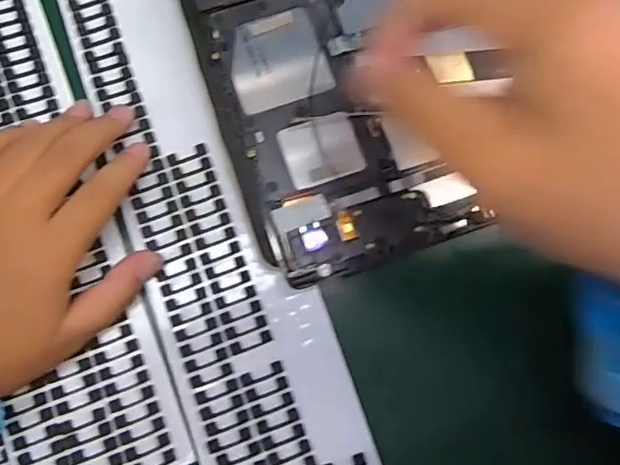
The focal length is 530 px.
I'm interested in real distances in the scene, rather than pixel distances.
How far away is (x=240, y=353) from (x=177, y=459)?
51 mm

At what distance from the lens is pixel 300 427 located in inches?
9.32

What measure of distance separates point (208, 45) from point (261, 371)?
145mm

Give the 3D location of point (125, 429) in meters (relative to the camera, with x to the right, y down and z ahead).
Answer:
(-0.080, 0.083, 0.224)

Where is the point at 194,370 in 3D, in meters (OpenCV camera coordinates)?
(-0.052, 0.060, 0.233)

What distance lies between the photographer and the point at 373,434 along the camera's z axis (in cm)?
24.1

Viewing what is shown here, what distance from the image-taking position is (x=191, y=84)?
0.246 metres

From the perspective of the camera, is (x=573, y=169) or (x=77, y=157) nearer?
(x=573, y=169)

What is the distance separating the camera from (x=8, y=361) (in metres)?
0.191

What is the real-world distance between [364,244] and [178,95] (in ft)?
0.367

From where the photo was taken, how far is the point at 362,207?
8.82 inches

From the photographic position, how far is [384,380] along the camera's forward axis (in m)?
0.246

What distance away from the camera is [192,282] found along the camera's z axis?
0.777 ft

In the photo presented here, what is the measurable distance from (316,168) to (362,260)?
0.043 m

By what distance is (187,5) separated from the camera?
0.231 metres

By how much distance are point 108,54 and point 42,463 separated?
185 mm

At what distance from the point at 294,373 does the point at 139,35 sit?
17.4 centimetres

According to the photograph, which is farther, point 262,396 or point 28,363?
point 262,396

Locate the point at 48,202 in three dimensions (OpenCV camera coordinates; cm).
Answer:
(-10.4, -1.2, 19.9)

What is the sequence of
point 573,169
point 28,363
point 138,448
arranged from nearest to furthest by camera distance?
point 573,169 < point 28,363 < point 138,448

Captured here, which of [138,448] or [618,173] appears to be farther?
[138,448]

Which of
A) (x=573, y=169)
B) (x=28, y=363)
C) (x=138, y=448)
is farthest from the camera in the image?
(x=138, y=448)

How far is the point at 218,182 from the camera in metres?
0.243
